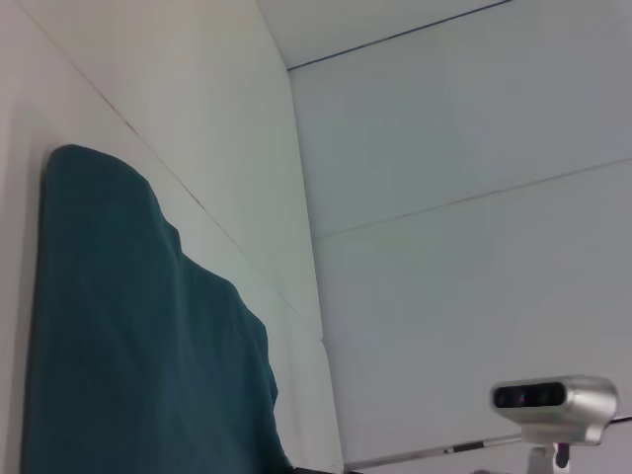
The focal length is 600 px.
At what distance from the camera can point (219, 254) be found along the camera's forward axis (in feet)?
1.915

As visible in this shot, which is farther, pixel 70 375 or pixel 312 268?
pixel 312 268

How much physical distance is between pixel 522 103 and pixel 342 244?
389 millimetres

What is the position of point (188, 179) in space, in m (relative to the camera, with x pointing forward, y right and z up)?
(0.551, -0.111, 0.057)

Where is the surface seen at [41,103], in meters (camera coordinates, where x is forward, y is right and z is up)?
(0.355, -0.156, 0.081)

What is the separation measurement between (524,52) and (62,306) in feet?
3.247

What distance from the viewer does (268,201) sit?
2.674 ft

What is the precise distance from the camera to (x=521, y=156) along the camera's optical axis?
987 mm

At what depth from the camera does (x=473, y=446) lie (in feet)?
2.729

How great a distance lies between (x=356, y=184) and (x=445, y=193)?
6.21 inches

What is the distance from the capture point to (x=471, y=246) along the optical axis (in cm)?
94.8

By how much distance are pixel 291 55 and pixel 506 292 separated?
62.3cm

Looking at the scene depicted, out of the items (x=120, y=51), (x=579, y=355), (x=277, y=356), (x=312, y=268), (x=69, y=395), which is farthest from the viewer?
(x=312, y=268)

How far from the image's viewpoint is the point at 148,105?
1.658ft

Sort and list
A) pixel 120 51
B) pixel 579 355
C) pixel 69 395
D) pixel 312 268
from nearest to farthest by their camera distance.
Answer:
pixel 69 395 < pixel 120 51 < pixel 579 355 < pixel 312 268

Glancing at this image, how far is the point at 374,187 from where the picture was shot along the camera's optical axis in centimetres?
105.2

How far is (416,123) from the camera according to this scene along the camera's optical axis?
1.080 meters

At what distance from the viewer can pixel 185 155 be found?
56.0 centimetres

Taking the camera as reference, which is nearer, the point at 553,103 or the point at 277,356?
the point at 277,356

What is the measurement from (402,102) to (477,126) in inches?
5.91

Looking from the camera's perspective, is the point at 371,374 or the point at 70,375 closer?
the point at 70,375

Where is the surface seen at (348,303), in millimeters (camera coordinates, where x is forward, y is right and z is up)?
(976, 63, -102)

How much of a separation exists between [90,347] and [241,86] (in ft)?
1.941
